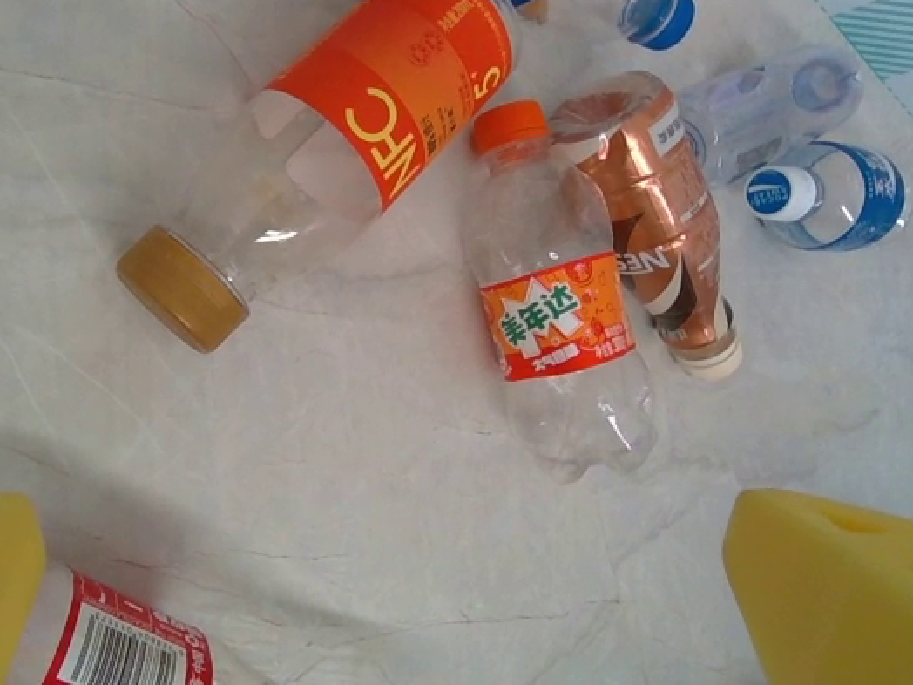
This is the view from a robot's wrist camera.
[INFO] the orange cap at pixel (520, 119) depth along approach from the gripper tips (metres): 0.216
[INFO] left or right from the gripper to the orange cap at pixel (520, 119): right
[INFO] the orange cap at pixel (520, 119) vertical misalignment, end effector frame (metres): 0.003 up
